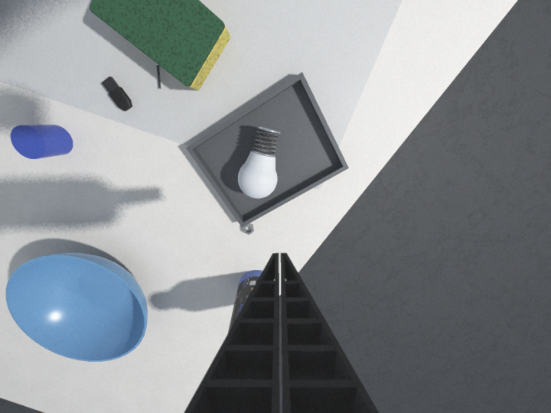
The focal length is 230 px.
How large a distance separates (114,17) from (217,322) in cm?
38.0

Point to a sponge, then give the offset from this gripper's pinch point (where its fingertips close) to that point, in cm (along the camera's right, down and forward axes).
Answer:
(169, 34), offset (-9.5, -18.2, 7.1)

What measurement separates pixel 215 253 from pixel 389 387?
2072 mm

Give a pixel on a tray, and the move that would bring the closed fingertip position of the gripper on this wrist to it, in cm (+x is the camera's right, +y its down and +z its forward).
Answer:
(295,153), offset (2.1, -9.4, 13.8)

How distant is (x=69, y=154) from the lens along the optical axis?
275 mm

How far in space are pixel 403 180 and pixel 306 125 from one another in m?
1.108

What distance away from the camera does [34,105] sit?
0.844 ft

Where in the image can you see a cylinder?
(41, 141)

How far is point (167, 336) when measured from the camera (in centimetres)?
37.2

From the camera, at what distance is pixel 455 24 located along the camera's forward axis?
23.4cm

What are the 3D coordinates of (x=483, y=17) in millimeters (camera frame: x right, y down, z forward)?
(205, -187, 232)

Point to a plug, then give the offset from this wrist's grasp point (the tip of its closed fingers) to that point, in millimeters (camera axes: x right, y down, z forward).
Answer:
(117,94), offset (-167, -149, 112)

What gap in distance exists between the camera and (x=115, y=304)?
345 mm

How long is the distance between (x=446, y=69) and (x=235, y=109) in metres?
0.228

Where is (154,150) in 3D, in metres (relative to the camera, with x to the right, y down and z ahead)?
(-0.141, -0.066, 0.274)

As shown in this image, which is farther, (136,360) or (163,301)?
(136,360)

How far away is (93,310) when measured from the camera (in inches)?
13.66

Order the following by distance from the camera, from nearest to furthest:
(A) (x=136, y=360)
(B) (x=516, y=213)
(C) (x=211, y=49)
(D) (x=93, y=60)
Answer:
(C) (x=211, y=49) < (D) (x=93, y=60) < (A) (x=136, y=360) < (B) (x=516, y=213)

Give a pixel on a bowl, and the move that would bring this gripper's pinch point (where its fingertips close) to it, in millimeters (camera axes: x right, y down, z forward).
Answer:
[78, 306], offset (-289, 113, 208)

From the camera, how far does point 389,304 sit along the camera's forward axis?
144.7cm

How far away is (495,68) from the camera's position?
101.6 centimetres

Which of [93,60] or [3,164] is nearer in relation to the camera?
[93,60]

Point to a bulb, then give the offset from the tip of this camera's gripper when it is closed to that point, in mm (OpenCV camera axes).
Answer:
[260,165], offset (-18, -74, 105)
